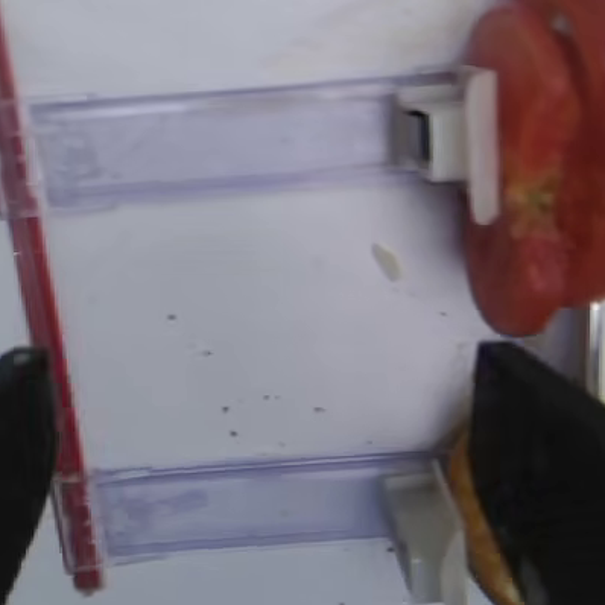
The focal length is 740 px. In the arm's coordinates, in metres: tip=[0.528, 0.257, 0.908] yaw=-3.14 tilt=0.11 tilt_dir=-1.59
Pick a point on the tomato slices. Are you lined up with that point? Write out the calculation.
Tomato slices: pixel (561, 172)
Where the gripper would land: (256, 205)
Gap right in the picture ≈ 0.078 m
Gap up in the picture ≈ 0.022 m
Picture right, in the arm's axes = (cos(yaw), sin(yaw)) = (cos(-3.14), sin(-3.14)) = (-1.000, -0.002)
Picture up, in the arm's axes = (-sin(yaw), cos(yaw)) = (0.002, -1.000)
Move = gap right · picture right + gap up · picture up = 0.078 · (-1.000, -0.002) + 0.022 · (0.002, -1.000) = (-0.078, -0.022) m
Target = tip + move = (0.528, 0.257) + (-0.078, -0.022) = (0.450, 0.235) m
Distance to move = √((-0.078)² + (-0.022)²) = 0.081 m
Lined up (within 0.02 m)? 0.081 ≥ 0.02, so no
